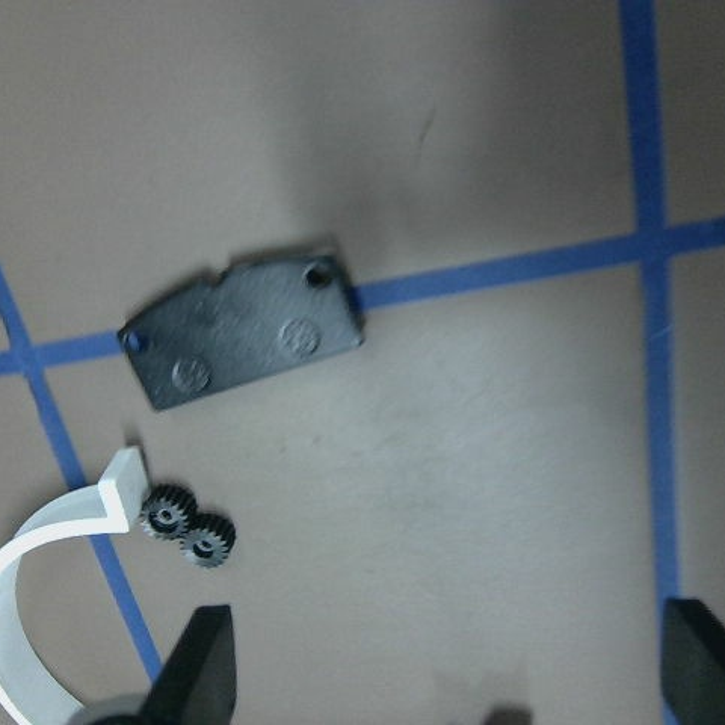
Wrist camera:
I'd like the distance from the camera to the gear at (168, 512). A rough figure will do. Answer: Somewhere near 30 cm.
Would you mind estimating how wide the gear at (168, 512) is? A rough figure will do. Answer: Looks like 2 cm.
